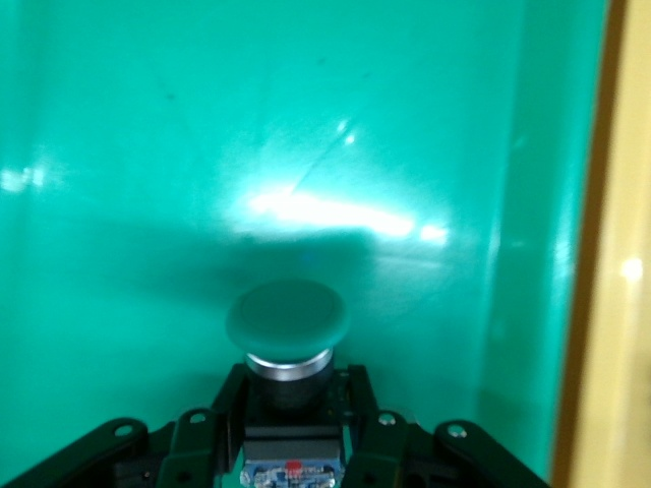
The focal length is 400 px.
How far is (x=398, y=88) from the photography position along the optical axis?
0.168 metres

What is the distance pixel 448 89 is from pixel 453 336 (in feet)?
0.349

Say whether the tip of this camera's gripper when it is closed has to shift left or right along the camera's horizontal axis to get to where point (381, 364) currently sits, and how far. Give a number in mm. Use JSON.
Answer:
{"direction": "right", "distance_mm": 34}

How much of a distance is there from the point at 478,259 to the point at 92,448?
0.496ft

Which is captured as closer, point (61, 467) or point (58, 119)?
point (61, 467)

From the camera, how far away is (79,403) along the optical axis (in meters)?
0.167

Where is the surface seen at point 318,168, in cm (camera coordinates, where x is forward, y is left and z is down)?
(16.8, 0.4, -3.3)

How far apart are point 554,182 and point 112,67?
0.617 feet

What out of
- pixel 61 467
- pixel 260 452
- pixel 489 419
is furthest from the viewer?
pixel 489 419

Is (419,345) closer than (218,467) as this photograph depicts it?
No

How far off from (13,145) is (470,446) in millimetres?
205

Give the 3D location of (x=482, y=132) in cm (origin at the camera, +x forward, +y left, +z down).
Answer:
(16.9, -6.7, -4.9)

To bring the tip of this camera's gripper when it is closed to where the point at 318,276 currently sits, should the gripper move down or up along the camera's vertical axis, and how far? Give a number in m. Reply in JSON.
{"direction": "up", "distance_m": 0.047}

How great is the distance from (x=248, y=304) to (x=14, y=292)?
0.110m

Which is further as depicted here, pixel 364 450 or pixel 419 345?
pixel 419 345

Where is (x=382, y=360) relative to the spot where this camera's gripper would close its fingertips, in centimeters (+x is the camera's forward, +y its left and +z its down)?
(0.5, -3.4, -1.0)

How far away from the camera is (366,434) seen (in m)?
0.109

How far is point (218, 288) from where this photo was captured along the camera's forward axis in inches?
6.61

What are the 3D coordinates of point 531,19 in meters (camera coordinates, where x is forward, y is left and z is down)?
(0.166, -0.087, -0.096)

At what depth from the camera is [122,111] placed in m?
0.166

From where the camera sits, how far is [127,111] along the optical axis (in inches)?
6.56

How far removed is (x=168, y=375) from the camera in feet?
0.550

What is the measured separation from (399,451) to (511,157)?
12.9cm

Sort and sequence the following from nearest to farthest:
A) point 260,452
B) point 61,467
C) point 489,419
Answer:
point 61,467 → point 260,452 → point 489,419

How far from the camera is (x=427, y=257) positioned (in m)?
0.169

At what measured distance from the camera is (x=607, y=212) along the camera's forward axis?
0.156m

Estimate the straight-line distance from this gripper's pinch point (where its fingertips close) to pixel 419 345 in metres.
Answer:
0.053
